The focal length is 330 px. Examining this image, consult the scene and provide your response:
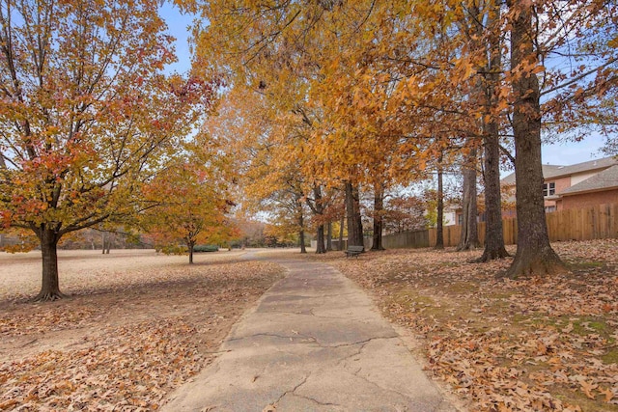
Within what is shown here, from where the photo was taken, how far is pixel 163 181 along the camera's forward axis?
9039mm

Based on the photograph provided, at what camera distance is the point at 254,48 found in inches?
264

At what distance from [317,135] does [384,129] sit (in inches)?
68.2

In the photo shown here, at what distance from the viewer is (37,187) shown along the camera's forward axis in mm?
7602

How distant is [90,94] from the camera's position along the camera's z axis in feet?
28.3

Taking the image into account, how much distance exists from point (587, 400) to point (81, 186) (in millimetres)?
9941

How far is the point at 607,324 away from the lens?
3.95 m

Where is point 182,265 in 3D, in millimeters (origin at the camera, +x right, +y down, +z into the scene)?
(-7911, 3730, 20859)

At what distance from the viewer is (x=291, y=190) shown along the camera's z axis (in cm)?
2523

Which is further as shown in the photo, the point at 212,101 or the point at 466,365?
the point at 212,101

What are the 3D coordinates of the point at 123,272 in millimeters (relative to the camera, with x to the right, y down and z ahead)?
(-9725, 3486, 17516)

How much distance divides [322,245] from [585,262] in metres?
21.4

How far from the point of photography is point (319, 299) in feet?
24.1

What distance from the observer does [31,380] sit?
149 inches

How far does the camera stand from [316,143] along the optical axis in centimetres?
562

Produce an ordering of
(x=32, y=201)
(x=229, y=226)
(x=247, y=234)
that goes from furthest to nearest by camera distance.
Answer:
(x=247, y=234) → (x=229, y=226) → (x=32, y=201)

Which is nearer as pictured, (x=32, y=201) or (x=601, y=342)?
(x=601, y=342)

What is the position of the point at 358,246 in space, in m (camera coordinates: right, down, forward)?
(2.54, 2.07, 17.12)

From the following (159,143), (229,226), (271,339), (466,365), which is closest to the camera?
(466,365)

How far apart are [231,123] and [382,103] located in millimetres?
20147

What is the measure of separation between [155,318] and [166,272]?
10.9 metres

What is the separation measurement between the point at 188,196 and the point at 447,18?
25.2 ft

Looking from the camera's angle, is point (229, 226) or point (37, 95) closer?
point (37, 95)
